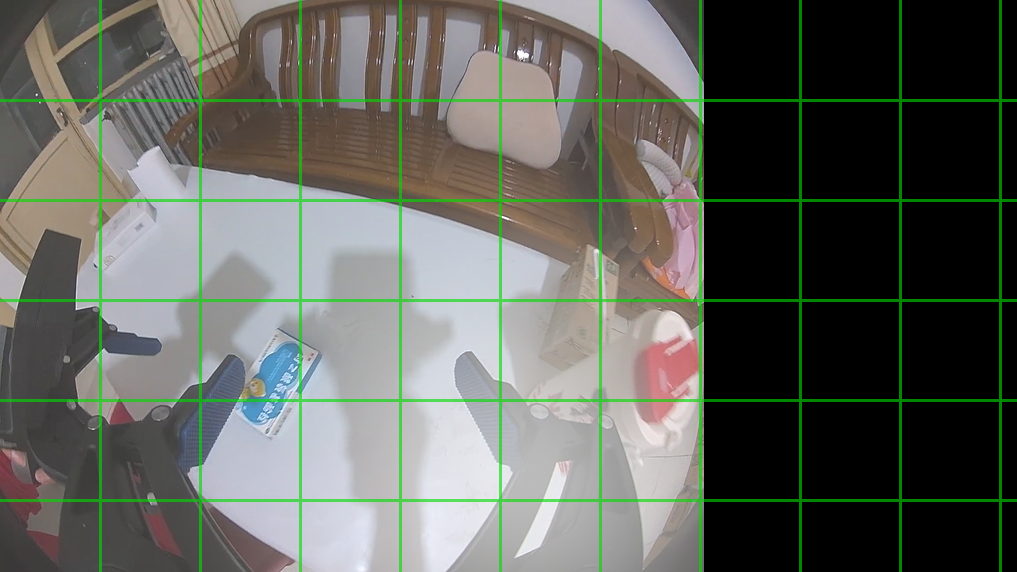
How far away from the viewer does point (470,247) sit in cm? It's 34.5 centimetres away.
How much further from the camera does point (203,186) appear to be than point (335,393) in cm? Estimated 23.1 centimetres.
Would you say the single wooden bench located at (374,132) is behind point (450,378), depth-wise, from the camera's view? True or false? true
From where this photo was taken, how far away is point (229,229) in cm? Depth: 42.4 centimetres.
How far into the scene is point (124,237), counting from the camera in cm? Estimated at 43.5 centimetres.
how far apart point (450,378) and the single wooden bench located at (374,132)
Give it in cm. Roughly 93.7 centimetres in a straight line.
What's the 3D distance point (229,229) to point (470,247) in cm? About 38.4 centimetres apart.
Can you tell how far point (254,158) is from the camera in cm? It's roughly 92.8 centimetres from the lens.
